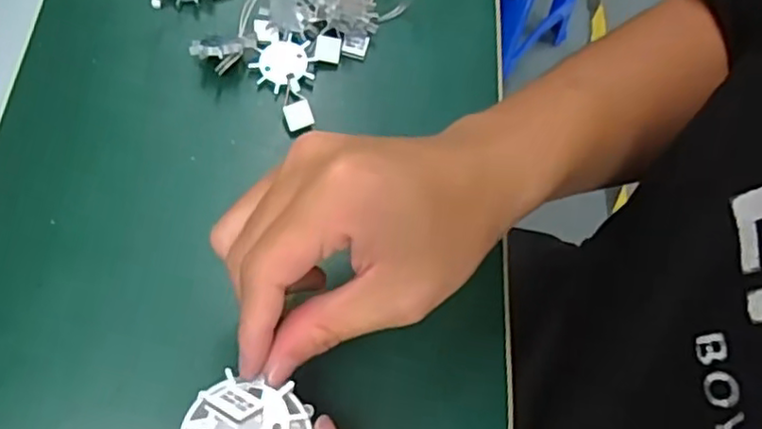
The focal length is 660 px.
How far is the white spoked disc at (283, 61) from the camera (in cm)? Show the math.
Endpoints: (250, 65), (308, 65)
True size ≈ 3.6 cm
Size in the image = 308 - 250 = 58 px
Depth = focal length × true size / size in the image = 660 × 3.6 / 58 = 41.0 cm
